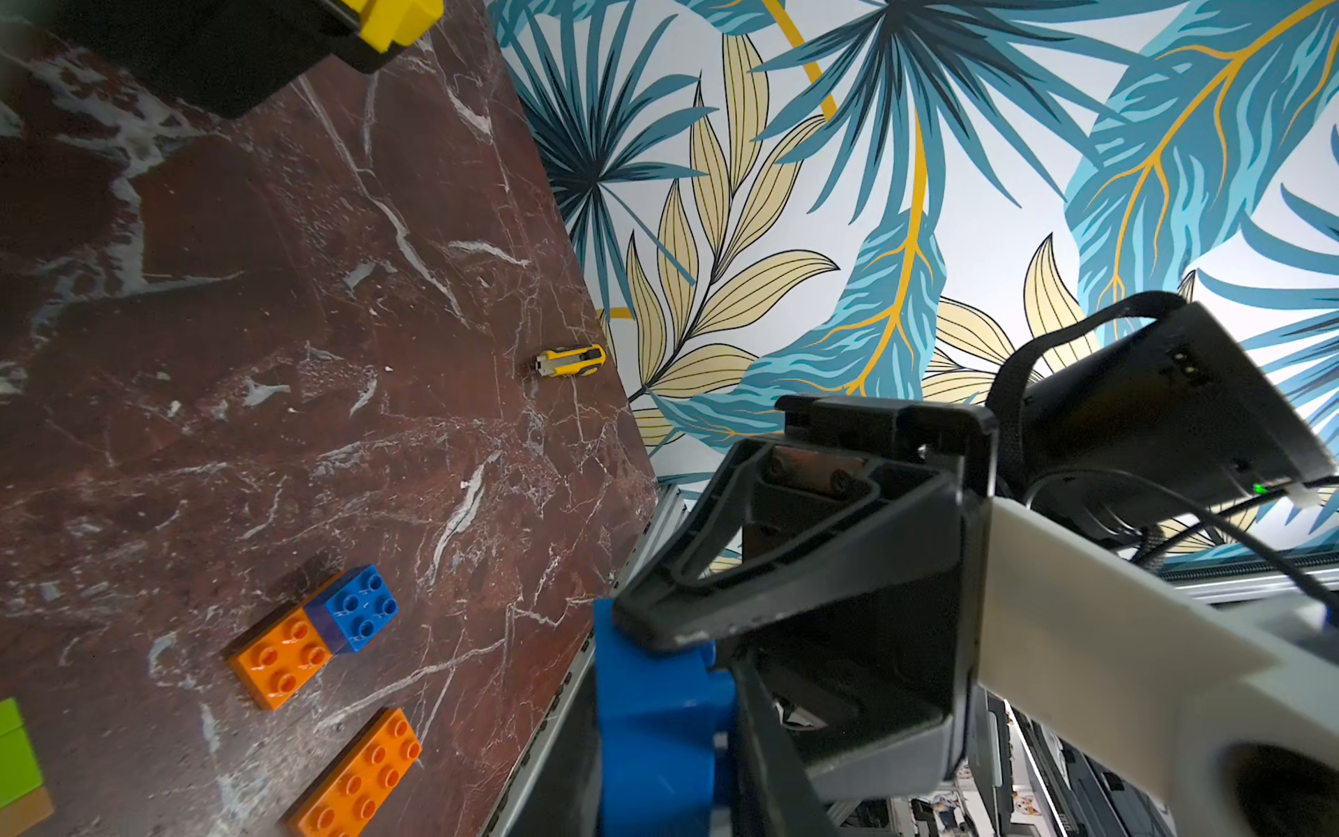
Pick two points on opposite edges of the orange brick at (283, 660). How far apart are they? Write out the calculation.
True size ≈ 3.1 cm
Opposite edges: (263, 634), (303, 685)
Size in pixels = √((303 − 263)² + (685 − 634)²) = 65 px
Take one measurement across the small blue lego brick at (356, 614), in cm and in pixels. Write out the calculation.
True size ≈ 3.5 cm
Opposite edges: (333, 582), (373, 636)
Size in pixels = √((373 − 333)² + (636 − 582)²) = 67 px
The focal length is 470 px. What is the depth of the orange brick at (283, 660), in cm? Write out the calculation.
Depth = focal length × true size ÷ size in pixels = 470 × 3.1 ÷ 65 = 22.4 cm
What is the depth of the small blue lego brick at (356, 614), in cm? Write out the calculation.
Depth = focal length × true size ÷ size in pixels = 470 × 3.5 ÷ 67 = 24.6 cm
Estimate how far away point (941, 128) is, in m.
0.552
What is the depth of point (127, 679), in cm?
19.5
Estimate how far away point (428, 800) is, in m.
0.298
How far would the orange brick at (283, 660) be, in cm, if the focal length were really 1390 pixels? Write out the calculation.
Depth = focal length × true size ÷ size in pixels = 1390 × 3.1 ÷ 65 = 66.3 cm
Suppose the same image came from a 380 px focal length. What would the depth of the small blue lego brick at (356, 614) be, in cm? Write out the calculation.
Depth = focal length × true size ÷ size in pixels = 380 × 3.5 ÷ 67 = 19.9 cm
